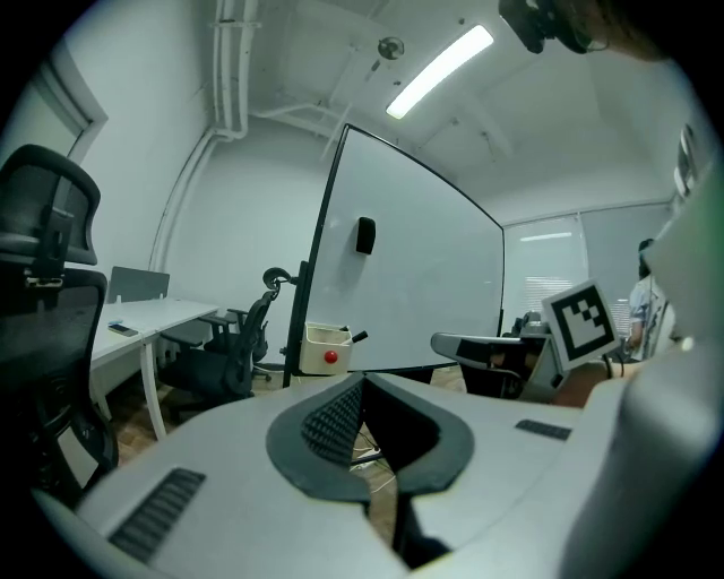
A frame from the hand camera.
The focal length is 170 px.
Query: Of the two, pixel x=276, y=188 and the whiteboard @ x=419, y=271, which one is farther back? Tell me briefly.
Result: Pixel x=276, y=188 is more distant.
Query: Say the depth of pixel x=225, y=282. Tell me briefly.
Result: I'd estimate 1.64 m.
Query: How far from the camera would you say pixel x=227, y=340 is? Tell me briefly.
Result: Roughly 1.24 m.
